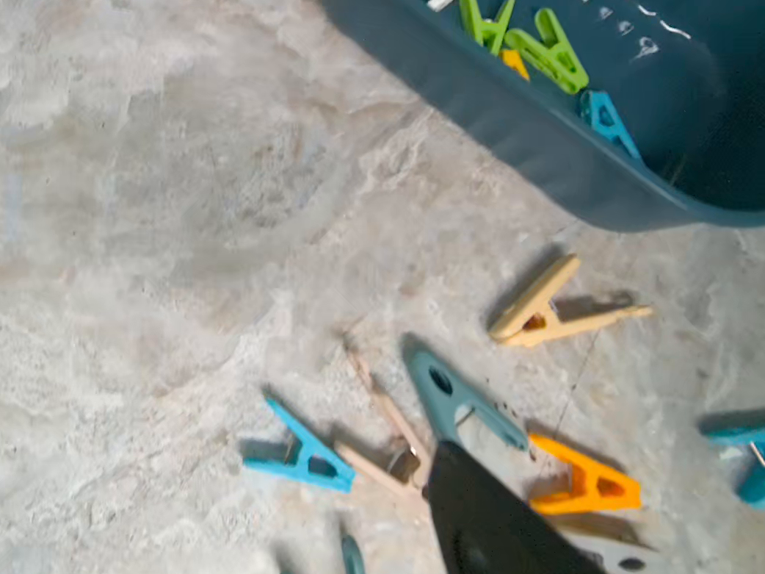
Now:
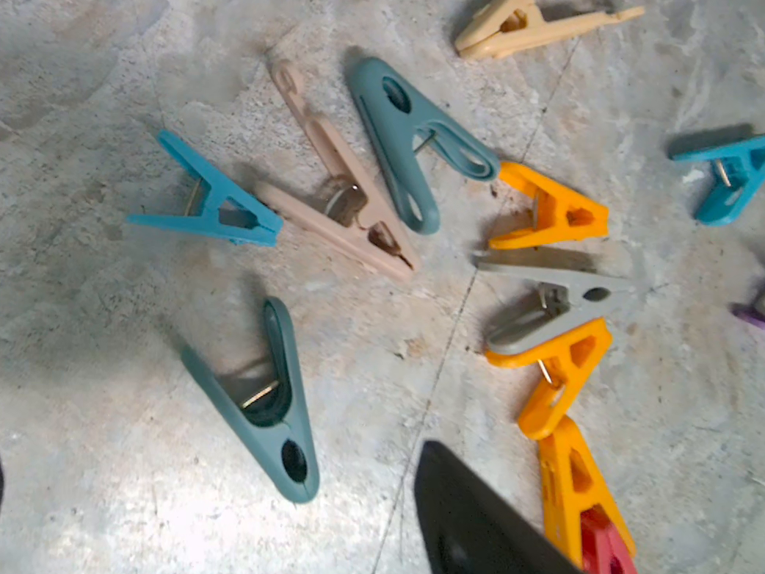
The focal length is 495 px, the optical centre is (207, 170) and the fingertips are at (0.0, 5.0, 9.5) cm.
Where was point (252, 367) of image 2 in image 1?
out of view
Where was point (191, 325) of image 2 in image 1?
[287, 550]
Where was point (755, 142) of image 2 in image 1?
out of view
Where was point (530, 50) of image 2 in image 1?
[555, 338]
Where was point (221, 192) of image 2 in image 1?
[309, 447]
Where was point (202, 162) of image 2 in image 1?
[296, 422]
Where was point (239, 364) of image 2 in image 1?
out of view
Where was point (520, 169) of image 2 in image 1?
[549, 443]
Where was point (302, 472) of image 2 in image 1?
out of view
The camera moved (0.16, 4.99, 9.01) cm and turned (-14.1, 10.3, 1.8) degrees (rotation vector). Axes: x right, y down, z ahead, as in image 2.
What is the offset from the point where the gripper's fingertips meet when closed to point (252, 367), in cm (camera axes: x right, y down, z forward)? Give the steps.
Same point in image 1: out of view, so can't triangulate
Depth ≈ 15.9 cm
Right of the camera ≈ 1.4 cm
Down from the camera ≈ 5.9 cm
Offset = (right, down, depth) - fingertips = (1.4, 5.9, 15.9) - (0.0, 5.0, 9.5) = (1.4, 0.9, 6.4) cm
Between the fingers? no
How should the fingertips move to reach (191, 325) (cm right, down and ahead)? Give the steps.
Same point in image 1: (287, 550)
Lens distortion: small, but non-square pixels can throw off triangulation
Depth ≈ 15.6 cm
Right of the camera ≈ -0.5 cm
Down from the camera ≈ 4.6 cm
Offset = (right, down, depth) - fingertips = (-0.5, 4.6, 15.6) - (0.0, 5.0, 9.5) = (-0.5, -0.4, 6.1) cm
Between the fingers? no
